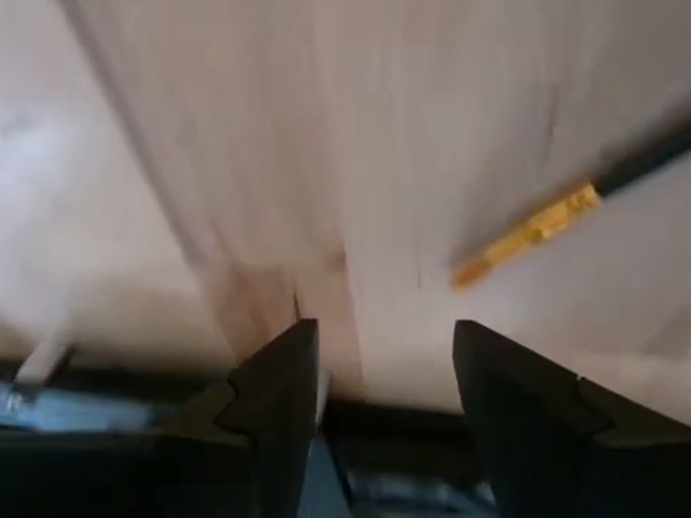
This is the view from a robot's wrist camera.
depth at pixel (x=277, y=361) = 3.2 inches
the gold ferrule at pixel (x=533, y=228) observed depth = 4.1 inches
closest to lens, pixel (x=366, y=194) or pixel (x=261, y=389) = pixel (x=261, y=389)
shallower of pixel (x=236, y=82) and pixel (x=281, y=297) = pixel (x=236, y=82)
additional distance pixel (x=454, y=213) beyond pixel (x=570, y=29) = 1.2 inches
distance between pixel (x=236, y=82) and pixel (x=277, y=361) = 2.1 inches
